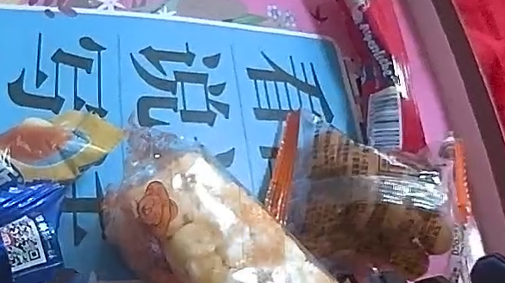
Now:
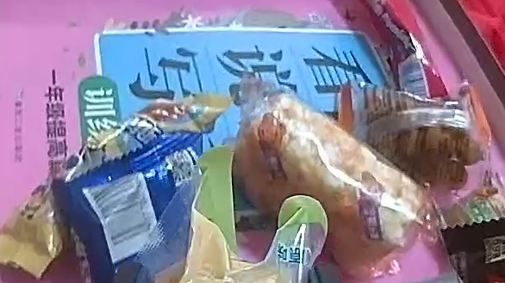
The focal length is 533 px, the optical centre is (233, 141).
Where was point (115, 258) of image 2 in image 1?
out of view
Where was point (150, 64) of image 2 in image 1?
[41, 56]
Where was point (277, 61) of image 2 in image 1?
[211, 68]
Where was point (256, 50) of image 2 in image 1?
[185, 50]
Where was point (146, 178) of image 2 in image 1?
out of view
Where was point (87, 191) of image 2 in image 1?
out of view
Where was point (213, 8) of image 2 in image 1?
out of view
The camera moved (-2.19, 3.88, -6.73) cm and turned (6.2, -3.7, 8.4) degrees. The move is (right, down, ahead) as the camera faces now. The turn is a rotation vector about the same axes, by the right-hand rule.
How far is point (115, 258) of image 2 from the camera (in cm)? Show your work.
Same point in image 1: out of view, so can't triangulate
Depth: about 17.5 cm
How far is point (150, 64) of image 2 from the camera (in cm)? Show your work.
Same point in image 1: (41, 56)
Lens distortion: too large to triangulate
Depth: about 27.1 cm
